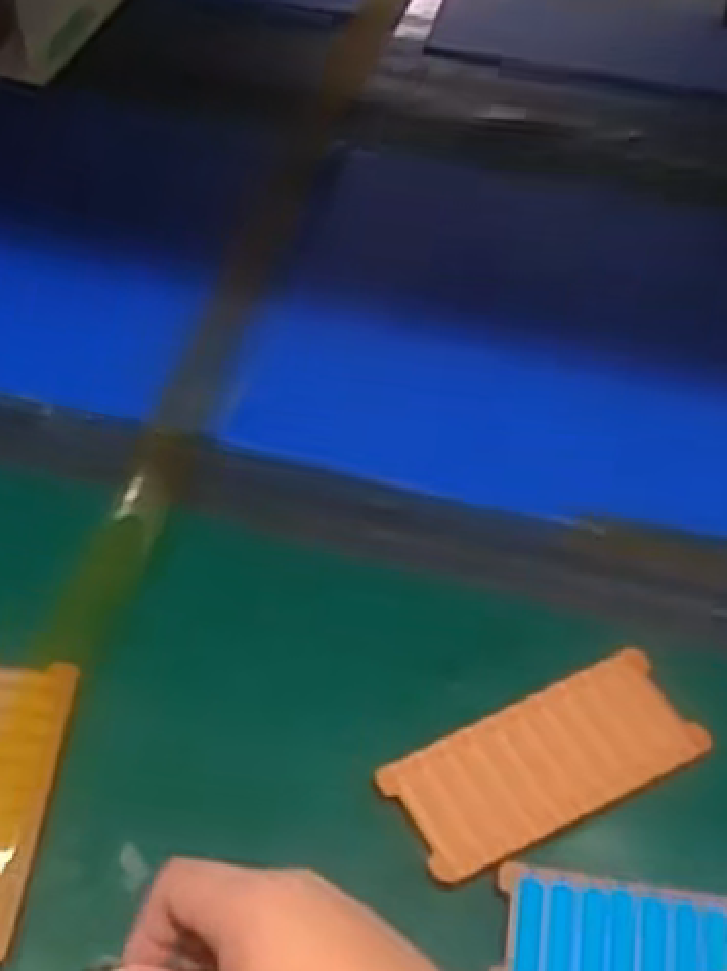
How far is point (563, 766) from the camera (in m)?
0.78
